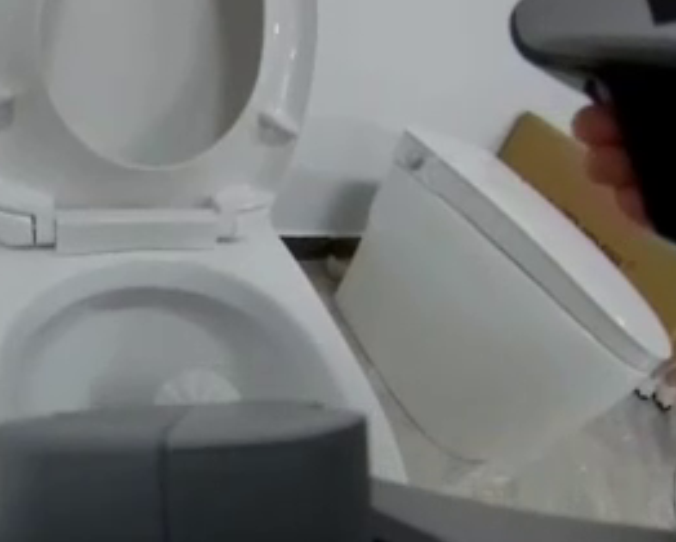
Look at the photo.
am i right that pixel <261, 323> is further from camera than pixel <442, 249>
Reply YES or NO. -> NO
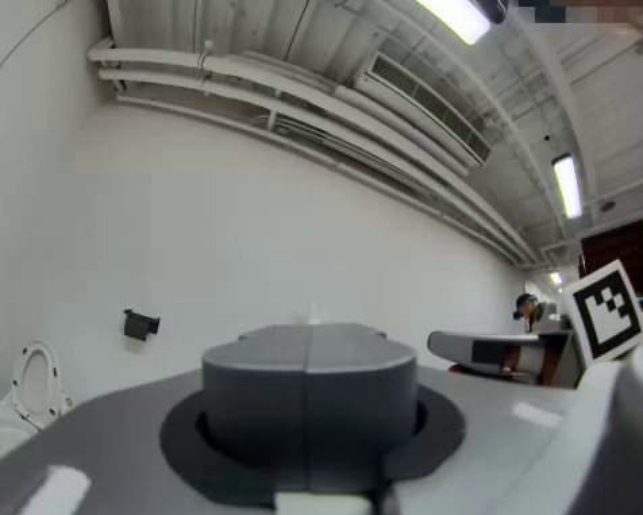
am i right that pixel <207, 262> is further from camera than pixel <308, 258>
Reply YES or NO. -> NO
